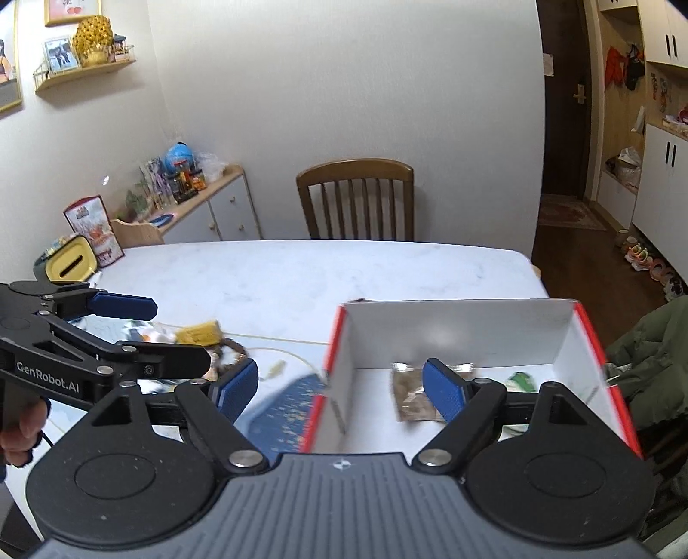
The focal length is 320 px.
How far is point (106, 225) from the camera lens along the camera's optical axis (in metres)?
0.767

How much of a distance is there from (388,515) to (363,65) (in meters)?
1.259

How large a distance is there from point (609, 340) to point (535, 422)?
5.510ft

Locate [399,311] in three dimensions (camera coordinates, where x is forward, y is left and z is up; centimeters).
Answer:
(34.3, -6.3, -2.6)

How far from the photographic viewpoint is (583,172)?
2172mm

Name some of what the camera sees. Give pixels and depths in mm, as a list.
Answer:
- yellow packet (200,333): 459 mm
- blue speckled mat (284,413): 364 mm

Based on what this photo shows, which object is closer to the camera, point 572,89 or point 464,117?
point 464,117

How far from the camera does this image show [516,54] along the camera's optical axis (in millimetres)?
800

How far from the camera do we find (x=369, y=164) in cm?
110.3

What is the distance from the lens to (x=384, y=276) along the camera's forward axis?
0.560 meters

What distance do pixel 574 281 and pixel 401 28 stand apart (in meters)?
1.598

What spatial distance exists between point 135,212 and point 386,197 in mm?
955

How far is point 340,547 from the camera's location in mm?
35

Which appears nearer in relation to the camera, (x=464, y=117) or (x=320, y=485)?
(x=320, y=485)

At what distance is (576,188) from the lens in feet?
7.503

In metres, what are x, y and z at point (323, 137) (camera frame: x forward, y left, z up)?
(1.177, 0.070, 0.591)

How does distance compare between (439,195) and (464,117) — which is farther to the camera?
(439,195)

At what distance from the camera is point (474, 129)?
1027 millimetres
